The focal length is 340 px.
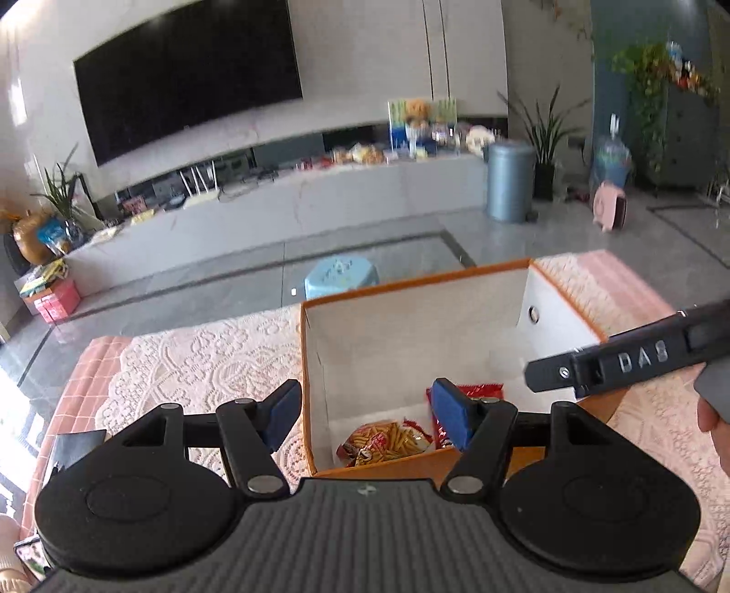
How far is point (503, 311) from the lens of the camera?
436 mm

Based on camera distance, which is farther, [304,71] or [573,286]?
[304,71]

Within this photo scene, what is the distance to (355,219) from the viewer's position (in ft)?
5.519

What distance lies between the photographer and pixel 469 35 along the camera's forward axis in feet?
4.450

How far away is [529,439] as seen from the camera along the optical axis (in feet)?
0.285

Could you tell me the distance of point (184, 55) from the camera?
3.666 feet

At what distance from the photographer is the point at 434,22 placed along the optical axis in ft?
4.253

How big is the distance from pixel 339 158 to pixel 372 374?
152.1 cm

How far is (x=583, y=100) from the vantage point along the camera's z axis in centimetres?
162.4

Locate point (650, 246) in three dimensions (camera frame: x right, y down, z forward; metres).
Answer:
(1.476, -0.308, 1.298)

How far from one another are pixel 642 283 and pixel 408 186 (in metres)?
1.282

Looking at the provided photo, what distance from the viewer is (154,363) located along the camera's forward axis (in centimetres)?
48.1

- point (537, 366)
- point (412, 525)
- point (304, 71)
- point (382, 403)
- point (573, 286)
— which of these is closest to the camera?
point (412, 525)

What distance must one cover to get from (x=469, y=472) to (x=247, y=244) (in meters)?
1.748

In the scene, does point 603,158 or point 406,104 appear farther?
point 603,158

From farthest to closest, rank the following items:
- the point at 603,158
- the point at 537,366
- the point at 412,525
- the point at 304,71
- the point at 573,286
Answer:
the point at 603,158
the point at 304,71
the point at 573,286
the point at 537,366
the point at 412,525

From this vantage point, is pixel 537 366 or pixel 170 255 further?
pixel 170 255

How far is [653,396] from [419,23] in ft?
6.113

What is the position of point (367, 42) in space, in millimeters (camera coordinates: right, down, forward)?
(-2, -1330, 1338)

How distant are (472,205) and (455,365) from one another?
4.934ft

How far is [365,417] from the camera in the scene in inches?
14.77

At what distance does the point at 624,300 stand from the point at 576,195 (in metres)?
1.687

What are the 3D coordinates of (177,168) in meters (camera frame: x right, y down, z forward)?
(-1.057, -0.760, 1.560)
